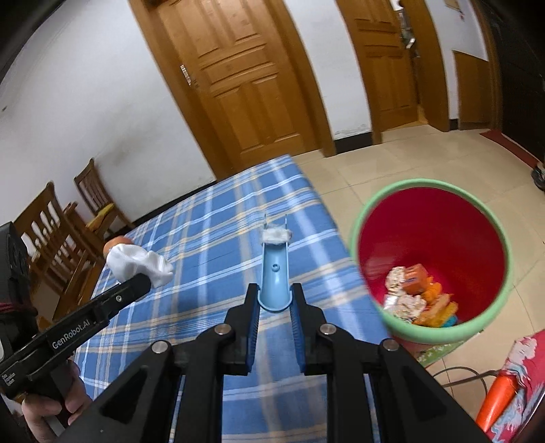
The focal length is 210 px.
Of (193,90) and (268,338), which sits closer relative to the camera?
(268,338)

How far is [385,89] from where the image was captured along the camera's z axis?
1.370 meters

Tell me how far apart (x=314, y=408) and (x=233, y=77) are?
1.809 meters

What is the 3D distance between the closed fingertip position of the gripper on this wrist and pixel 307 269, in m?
0.099

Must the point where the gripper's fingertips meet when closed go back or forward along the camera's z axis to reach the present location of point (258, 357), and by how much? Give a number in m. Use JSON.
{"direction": "forward", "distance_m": 0.041}

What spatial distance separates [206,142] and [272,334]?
155.9 cm

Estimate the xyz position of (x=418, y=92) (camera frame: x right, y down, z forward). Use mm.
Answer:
(1600, -1591, 1450)

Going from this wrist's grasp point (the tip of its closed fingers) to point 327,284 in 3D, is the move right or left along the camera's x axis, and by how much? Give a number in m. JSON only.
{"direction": "right", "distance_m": 0.053}

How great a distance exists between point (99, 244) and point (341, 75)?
80.73 inches

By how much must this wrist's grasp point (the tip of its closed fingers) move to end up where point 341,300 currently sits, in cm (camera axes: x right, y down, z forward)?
(6.3, 2.3, 5.3)

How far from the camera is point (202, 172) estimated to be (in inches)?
61.53

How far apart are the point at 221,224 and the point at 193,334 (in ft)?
0.610

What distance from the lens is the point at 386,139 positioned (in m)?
1.494

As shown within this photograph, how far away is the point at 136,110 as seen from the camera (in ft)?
3.627

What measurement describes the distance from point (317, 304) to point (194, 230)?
0.862 ft

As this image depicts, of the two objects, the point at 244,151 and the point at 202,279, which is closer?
the point at 202,279

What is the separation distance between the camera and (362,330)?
6.12 inches

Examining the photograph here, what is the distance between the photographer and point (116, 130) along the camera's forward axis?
3.810 ft

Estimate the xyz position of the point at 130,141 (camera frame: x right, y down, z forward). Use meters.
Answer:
(-1.146, -0.763, 1.262)

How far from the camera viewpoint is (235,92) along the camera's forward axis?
4.403 ft

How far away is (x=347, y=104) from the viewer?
125.9 cm

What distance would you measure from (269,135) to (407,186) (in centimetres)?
157.5

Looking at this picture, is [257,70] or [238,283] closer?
[238,283]

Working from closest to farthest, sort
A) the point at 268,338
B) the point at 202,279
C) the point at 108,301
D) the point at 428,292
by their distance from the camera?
the point at 108,301 < the point at 268,338 < the point at 202,279 < the point at 428,292

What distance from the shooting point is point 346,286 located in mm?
190

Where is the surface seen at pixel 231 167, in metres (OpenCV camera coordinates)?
(-0.370, -0.617, 1.763)

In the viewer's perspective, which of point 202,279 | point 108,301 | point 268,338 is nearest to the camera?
point 108,301
